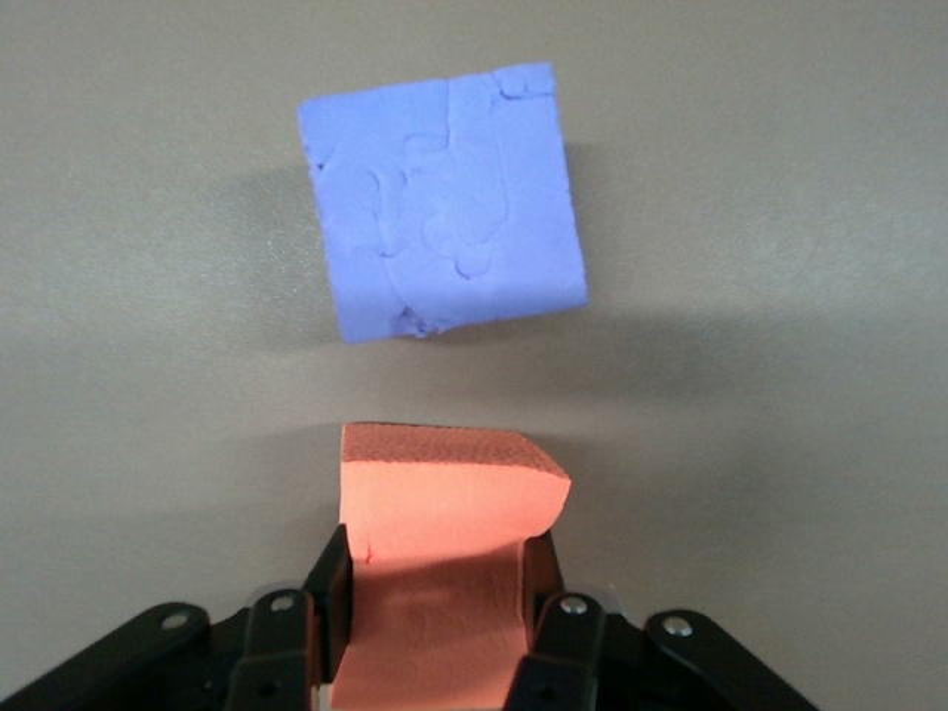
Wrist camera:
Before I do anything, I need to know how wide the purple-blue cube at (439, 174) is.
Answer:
5.9 cm
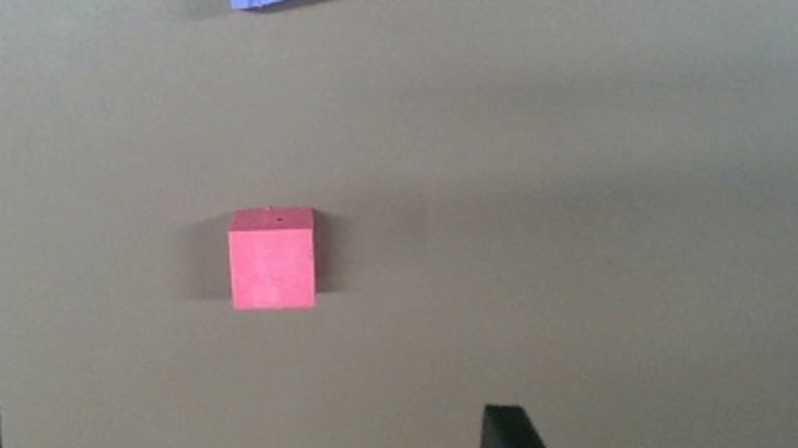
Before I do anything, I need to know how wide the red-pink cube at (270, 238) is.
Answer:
5.9 cm
